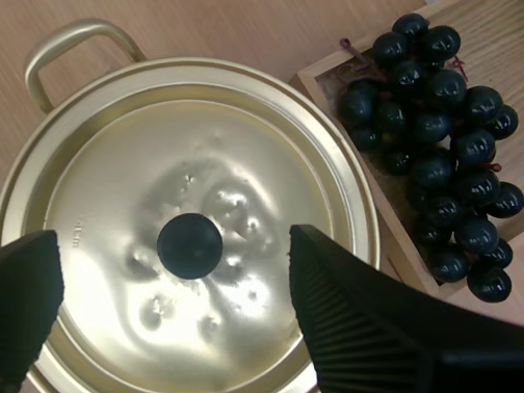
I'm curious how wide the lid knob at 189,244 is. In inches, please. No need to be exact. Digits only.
1
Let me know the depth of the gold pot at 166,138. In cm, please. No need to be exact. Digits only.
19
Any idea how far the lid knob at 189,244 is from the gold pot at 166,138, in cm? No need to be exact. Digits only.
6
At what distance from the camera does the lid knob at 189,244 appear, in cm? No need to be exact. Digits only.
15
